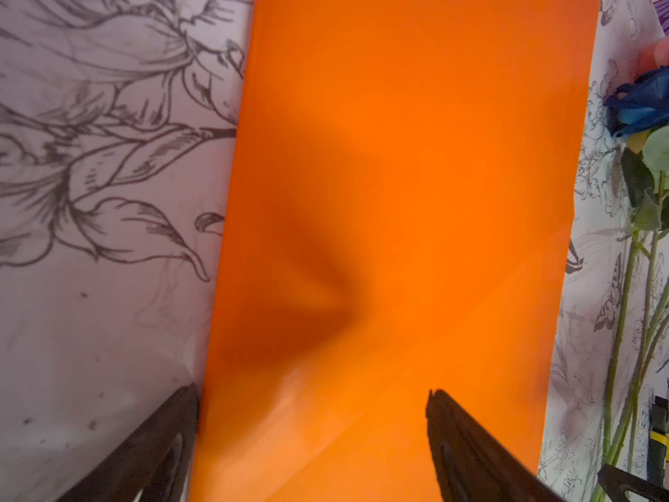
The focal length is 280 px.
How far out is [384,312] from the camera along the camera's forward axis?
0.13 meters

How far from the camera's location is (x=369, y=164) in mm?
115

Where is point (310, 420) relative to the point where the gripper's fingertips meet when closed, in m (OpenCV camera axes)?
(-0.001, 0.017, 0.024)

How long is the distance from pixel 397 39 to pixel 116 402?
0.521ft

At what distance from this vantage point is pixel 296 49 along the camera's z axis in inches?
3.90

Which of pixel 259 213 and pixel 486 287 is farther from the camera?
pixel 486 287

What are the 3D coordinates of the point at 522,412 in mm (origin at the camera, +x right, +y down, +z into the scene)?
(141, 114, 229)

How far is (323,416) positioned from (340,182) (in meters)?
0.09

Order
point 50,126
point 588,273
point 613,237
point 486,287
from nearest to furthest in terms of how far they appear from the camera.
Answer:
point 50,126
point 486,287
point 588,273
point 613,237

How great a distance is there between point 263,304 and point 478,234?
0.12m

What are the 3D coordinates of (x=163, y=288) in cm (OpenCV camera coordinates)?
(-5.5, 1.1, 8.6)

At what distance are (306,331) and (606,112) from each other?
343mm

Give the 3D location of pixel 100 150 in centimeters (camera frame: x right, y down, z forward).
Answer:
(-6.7, -2.7, 7.4)

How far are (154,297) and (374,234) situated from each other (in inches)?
3.32

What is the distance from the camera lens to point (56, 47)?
0.218ft

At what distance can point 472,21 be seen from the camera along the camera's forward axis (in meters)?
0.14

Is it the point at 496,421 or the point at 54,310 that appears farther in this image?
the point at 496,421

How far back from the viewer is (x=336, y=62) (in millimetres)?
105

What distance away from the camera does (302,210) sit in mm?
105

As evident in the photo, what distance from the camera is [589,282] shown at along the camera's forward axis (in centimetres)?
29.1

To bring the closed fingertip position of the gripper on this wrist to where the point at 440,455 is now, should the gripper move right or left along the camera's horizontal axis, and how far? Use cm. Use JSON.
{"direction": "right", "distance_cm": 4.1}

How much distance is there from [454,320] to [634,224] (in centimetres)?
33.0

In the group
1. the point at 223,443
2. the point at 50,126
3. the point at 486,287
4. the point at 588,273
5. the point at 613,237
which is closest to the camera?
the point at 50,126

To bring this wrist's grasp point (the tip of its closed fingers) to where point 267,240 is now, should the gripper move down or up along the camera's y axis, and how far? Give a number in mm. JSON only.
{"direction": "up", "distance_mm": 53}

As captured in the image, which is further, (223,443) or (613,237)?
(613,237)

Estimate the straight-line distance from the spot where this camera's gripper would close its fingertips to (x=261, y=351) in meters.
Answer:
0.03

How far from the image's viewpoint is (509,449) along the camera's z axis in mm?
222
